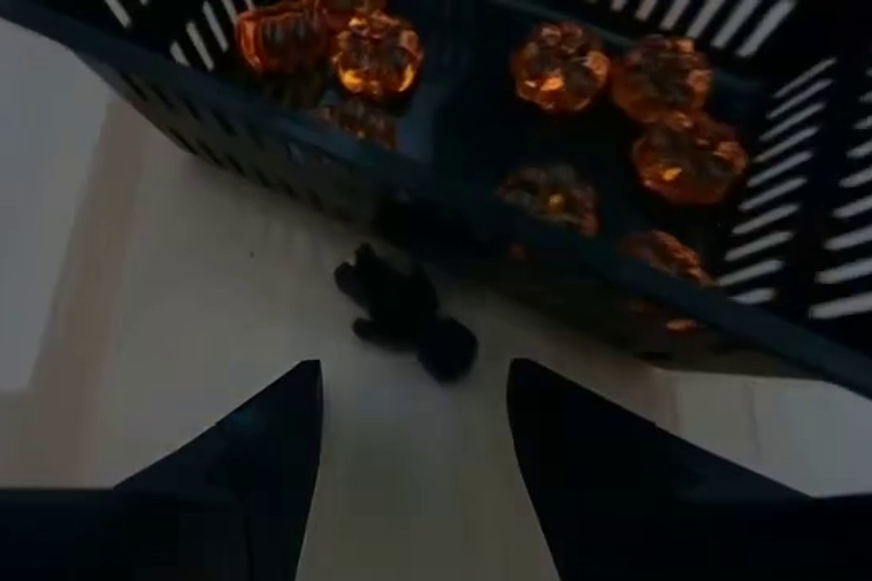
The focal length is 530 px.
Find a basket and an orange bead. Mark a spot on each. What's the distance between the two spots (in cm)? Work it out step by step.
Basket: at (798, 31), depth ≈ 12.3 cm
Orange bead: at (561, 63), depth ≈ 13.2 cm
Offset in the image plane ≈ 5.3 cm
Depth offset = 13.2 - 12.3 = 0.9 cm
Distance = sqrt(offset in the image plane^2 + depth offset^2) = sqrt(5.3^2 + 0.9^2) = 5.4 cm
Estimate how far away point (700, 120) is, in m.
0.13
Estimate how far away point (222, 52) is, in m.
0.13
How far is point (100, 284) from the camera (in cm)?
12.2
